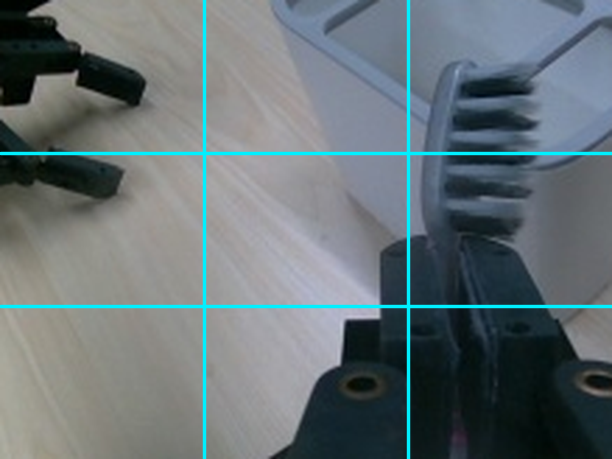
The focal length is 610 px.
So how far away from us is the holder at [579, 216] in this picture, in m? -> 0.185 m.
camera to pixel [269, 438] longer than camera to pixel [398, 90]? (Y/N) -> Y.
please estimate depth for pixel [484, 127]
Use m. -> 0.112 m.
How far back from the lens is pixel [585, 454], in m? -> 0.058 m.
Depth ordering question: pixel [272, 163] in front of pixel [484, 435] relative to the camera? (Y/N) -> N.
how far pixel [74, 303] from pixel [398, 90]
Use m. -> 0.221 m.
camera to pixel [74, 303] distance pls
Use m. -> 0.335 m.
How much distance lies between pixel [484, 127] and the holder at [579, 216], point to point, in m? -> 0.092 m.
